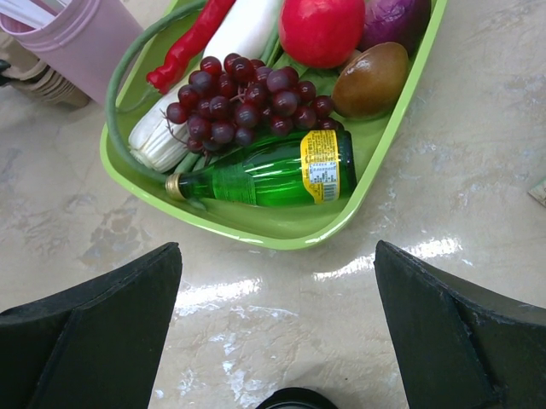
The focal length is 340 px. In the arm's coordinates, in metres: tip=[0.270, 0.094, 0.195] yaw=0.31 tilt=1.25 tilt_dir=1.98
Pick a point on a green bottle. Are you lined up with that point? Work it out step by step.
Green bottle: pixel (304, 168)
Where the gripper would land, going straight down: (336, 295)
Error right in the image ≈ -0.011 m
Error up in the image ≈ 0.096 m
Image right, in the arm's axes = (cos(yaw), sin(yaw)) = (cos(0.31), sin(0.31)) = (0.952, 0.305)
Image up, in the arm's axes = (-sin(yaw), cos(yaw)) = (-0.305, 0.952)
Move = error right · image right + error up · image up = -0.011 · (0.952, 0.305) + 0.096 · (-0.305, 0.952) = (-0.040, 0.088) m
Goal = tip + move = (0.270, 0.094) + (-0.040, 0.088) = (0.230, 0.182) m
Distance to move = √((-0.040)² + 0.088²) = 0.097 m
Lined up (within 0.02 m)? 0.097 ≥ 0.02, so no
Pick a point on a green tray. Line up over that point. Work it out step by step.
Green tray: pixel (279, 229)
Where the gripper would land, going straight down: (336, 295)
Error right in the image ≈ -0.052 m
Error up in the image ≈ 0.065 m
Image right, in the arm's axes = (cos(yaw), sin(yaw)) = (cos(0.31), sin(0.31)) = (0.952, 0.305)
Image up, in the arm's axes = (-sin(yaw), cos(yaw)) = (-0.305, 0.952)
Move = error right · image right + error up · image up = -0.052 · (0.952, 0.305) + 0.065 · (-0.305, 0.952) = (-0.069, 0.046) m
Goal = tip + move = (0.270, 0.094) + (-0.069, 0.046) = (0.201, 0.140) m
Distance to move = √((-0.069)² + 0.046²) = 0.083 m
Lined up to begin with (within 0.02 m)? 0.083 ≥ 0.02, so no
